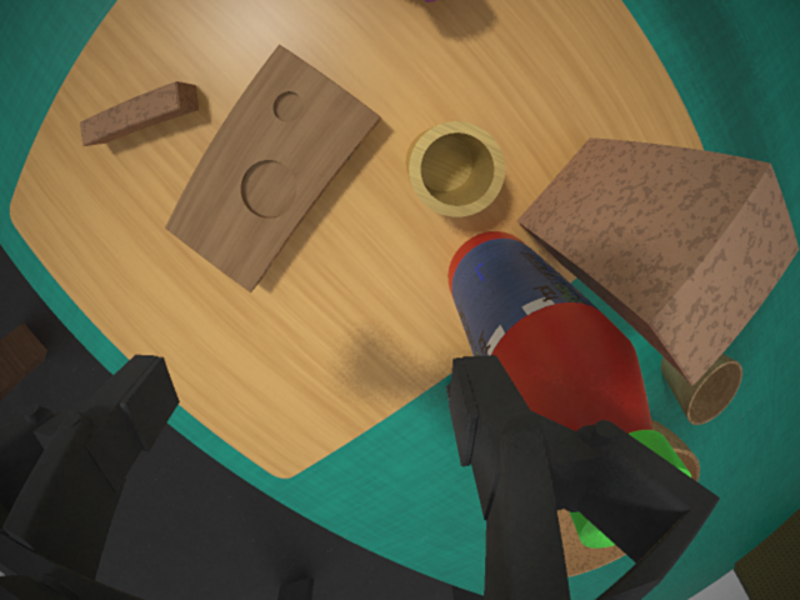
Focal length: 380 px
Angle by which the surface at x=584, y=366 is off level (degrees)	68
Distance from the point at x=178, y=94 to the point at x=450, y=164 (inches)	5
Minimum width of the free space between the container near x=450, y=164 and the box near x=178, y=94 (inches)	4
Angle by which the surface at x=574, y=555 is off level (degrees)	82
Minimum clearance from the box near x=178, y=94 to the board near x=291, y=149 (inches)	1
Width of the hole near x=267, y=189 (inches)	1
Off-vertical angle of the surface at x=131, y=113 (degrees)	90
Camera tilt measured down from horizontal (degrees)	66
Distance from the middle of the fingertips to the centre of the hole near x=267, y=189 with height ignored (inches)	2
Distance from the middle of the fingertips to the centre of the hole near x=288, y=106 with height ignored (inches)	3
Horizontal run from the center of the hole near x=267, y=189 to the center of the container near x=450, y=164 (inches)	3
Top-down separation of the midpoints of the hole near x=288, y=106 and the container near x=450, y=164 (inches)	3
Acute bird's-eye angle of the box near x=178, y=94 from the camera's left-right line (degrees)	5
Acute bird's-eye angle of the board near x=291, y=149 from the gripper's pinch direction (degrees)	50
